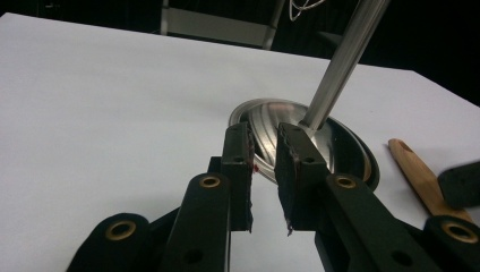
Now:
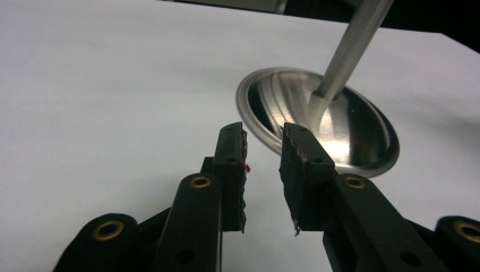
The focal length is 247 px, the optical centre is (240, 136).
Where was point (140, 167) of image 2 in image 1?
[139, 189]
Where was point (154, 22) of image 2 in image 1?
[152, 54]
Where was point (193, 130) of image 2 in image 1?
[188, 156]
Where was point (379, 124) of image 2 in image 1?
[360, 151]
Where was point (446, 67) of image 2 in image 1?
[418, 101]
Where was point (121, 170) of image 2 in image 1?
[120, 192]
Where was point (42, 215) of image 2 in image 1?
[43, 235]
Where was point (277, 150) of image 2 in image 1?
[268, 175]
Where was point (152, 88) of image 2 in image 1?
[150, 116]
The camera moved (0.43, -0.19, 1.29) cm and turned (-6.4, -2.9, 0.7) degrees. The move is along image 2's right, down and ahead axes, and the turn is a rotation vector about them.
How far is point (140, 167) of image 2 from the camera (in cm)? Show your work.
In image 1: (139, 189)
Lens distortion: small
Without the rotation = (139, 189) rotated by (6.4, 2.9, -0.7) degrees = (155, 161)
Shift in x = 155 - 140 = 15 px
Pixels from centre = 155 - 240 = -85 px
Depth = (focal length * move right - pixels from centre * move ahead) / shift = (247 * 0.43 - (-85) * 1.29) / 15 = (106.21 - (-109.65)) / 15 = 215.86 / 15 = 14.4 cm
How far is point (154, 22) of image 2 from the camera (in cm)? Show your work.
In image 1: (152, 54)
Lens distortion: small
Without the rotation = (152, 54) rotated by (6.4, 2.9, -0.7) degrees = (161, 25)
Shift in x = 161 - 154 = 7 px, too small to triangulate
Depth ~ 29.1 cm
